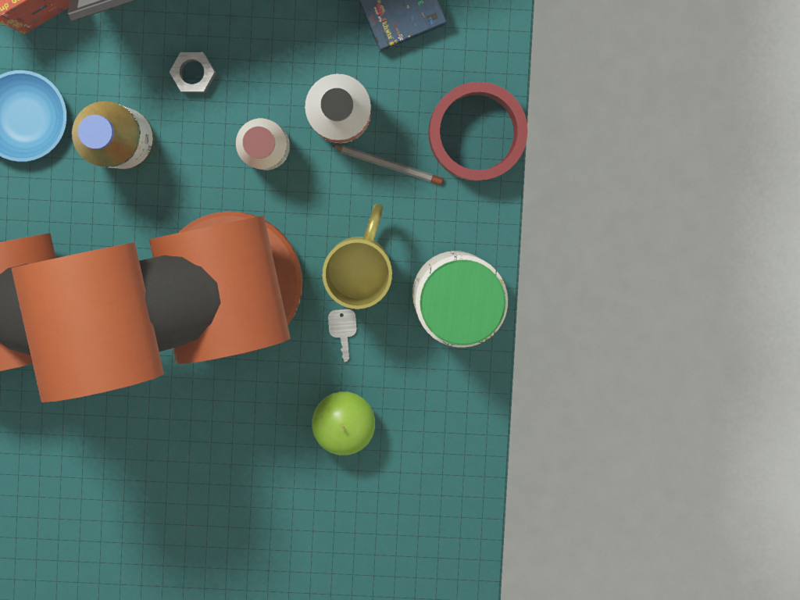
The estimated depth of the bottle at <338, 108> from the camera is 5 feet.
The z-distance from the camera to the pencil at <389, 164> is 5 feet.
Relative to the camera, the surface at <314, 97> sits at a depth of 5 feet.
